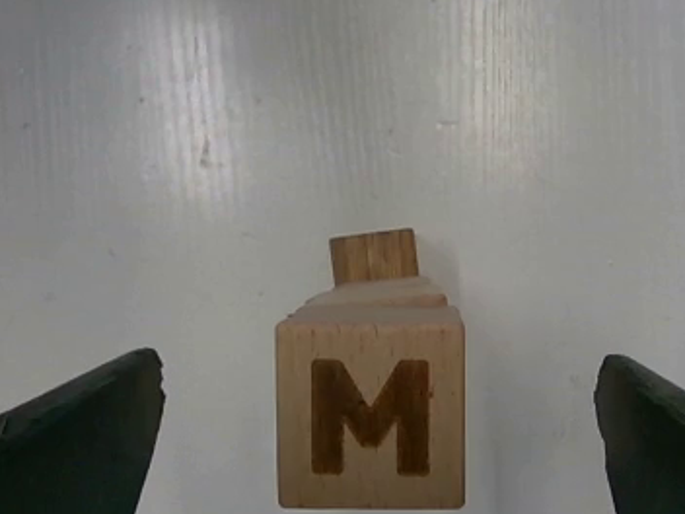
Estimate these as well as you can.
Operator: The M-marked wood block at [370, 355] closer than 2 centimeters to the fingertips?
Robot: Nope
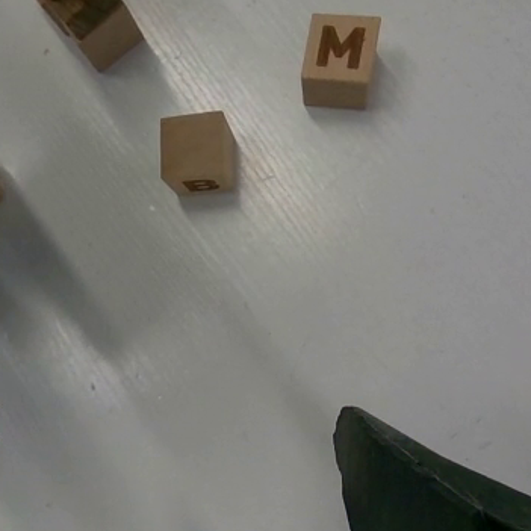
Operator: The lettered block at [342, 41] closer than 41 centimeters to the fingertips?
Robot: Yep
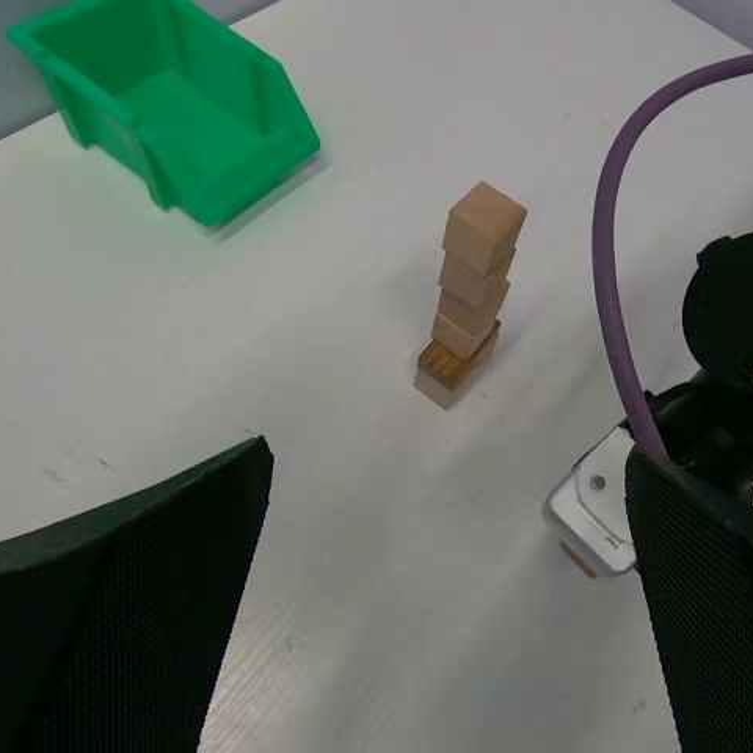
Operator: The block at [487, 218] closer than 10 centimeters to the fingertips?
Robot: Nope
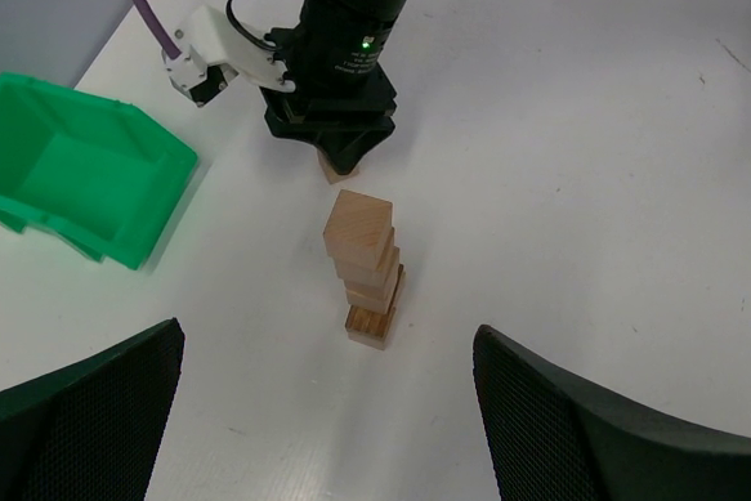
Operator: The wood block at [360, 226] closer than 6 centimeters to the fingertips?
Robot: Nope
